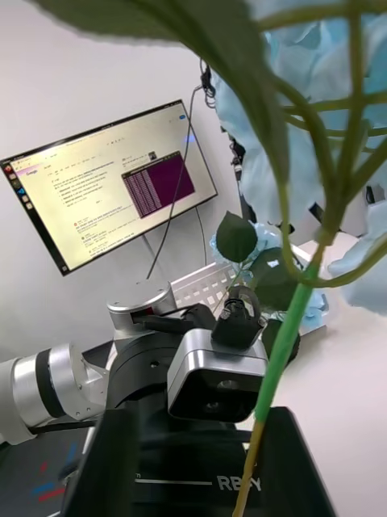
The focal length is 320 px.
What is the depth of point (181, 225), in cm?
219.9
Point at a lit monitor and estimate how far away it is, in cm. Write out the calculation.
Pixel: (110, 186)
Edge pixels: (30, 218), (181, 167)
Size in the image = √((181 − 30)² + (218 − 167)²) = 159 px
Real size ≈ 90.4 cm
Distance from the camera = focal length × real size / size in the image = 320 × 90.4 / 159 = 181.9 cm
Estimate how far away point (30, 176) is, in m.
1.59
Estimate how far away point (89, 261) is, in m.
1.76
